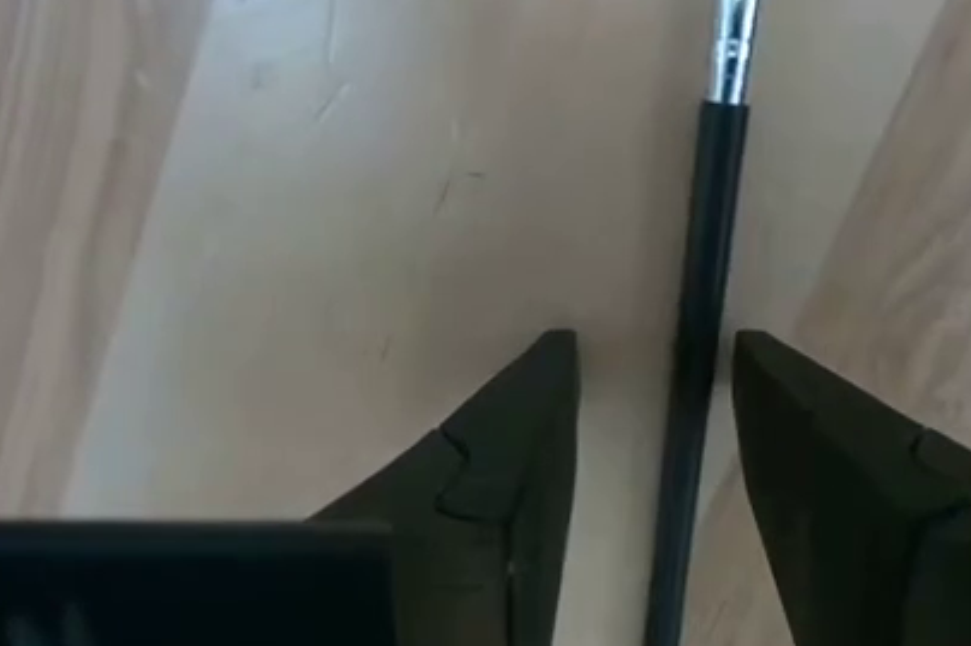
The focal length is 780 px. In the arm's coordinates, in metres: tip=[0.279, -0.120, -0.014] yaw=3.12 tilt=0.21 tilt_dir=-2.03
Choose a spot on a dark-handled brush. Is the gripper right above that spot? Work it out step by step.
Dark-handled brush: pixel (710, 202)
Where the gripper would land: (660, 367)
Gap right in the picture: about 0.007 m
Gap up in the picture: about 0.023 m
Picture right, in the arm's axes = (cos(yaw), sin(yaw)) = (cos(3.12), sin(3.12)) = (-1.000, 0.022)
Picture up, in the arm's axes = (-sin(yaw), cos(yaw)) = (-0.022, -1.000)
Move = gap right * picture right + gap up * picture up = 0.007 * (-1.000, 0.022) + 0.023 * (-0.022, -1.000) = (-0.008, -0.023) m
Goal = tip + move = (0.279, -0.120) + (-0.008, -0.023) = (0.271, -0.143) m
Distance to move = sqrt((-0.008)^2 + (-0.023)^2) = 0.024 m
Lined up (within 0.02 m)? 0.024 >= 0.02, so no
